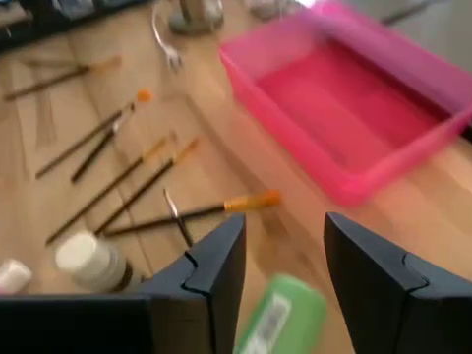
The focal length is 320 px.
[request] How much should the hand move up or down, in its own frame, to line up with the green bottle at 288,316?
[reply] Down: 11.5 cm
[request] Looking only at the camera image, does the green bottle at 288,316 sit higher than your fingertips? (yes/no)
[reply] No
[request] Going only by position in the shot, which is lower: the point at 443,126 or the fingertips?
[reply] The fingertips
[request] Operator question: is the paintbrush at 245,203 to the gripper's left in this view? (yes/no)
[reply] Yes
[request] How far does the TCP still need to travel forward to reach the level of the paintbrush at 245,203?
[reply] 20.1 cm
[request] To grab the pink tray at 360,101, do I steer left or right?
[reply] Right
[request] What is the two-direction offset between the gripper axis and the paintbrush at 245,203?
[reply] Left: 2.8 cm, then down: 8.7 cm
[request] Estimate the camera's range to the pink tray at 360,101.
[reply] 40.8 cm
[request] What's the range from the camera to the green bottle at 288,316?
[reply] 22.3 cm
